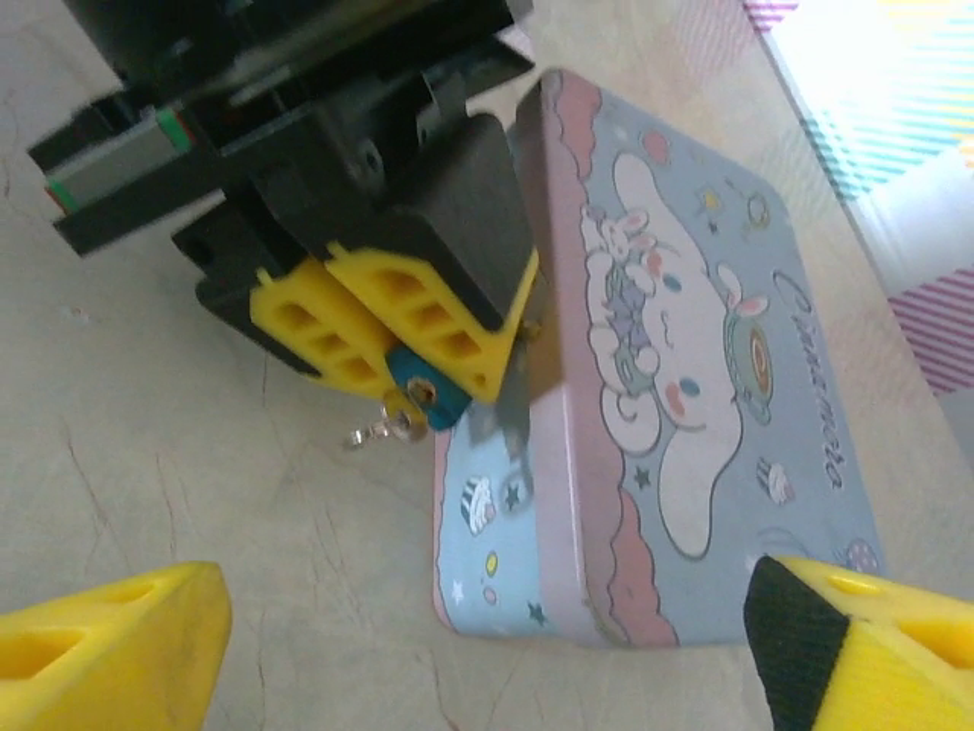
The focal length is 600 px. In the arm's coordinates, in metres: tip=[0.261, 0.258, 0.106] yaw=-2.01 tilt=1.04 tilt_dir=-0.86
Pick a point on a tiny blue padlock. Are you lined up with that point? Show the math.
Tiny blue padlock: at (413, 390)
Going straight down, the gripper lands at: (294, 619)
Gap right in the picture ~ 0.004 m
Gap up in the picture ~ 0.050 m
Picture right, in the arm's axes = (cos(yaw), sin(yaw)) = (cos(-2.01), sin(-2.01)) = (-0.425, -0.905)
Picture up, in the arm's axes = (-sin(yaw), cos(yaw)) = (0.905, -0.425)
Move = gap right * picture right + gap up * picture up = 0.004 * (-0.425, -0.905) + 0.050 * (0.905, -0.425) = (0.044, -0.025) m
Target = tip + move = (0.261, 0.258) + (0.044, -0.025) = (0.305, 0.233) m
Distance to move = sqrt(0.044**2 + (-0.025)**2) = 0.051 m
Lined up (within 0.02 m)? 0.051 >= 0.02, so no
